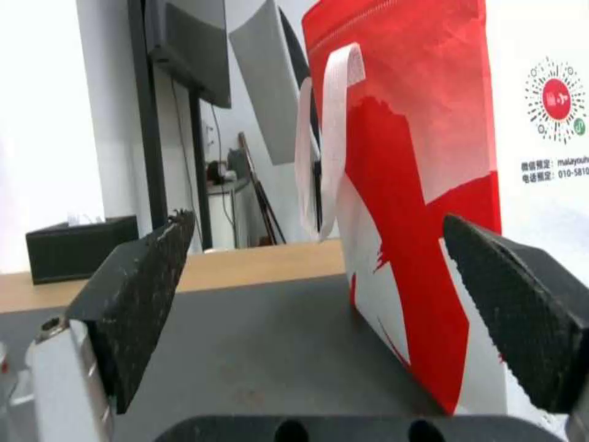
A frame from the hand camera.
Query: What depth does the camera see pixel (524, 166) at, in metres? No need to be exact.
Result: Around 0.20 metres
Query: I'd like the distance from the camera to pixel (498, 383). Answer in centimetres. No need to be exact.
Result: Around 21 centimetres
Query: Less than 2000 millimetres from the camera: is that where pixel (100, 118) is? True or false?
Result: True
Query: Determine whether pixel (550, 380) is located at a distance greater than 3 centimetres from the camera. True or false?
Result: True
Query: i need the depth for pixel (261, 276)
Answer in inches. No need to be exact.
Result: Around 24 inches
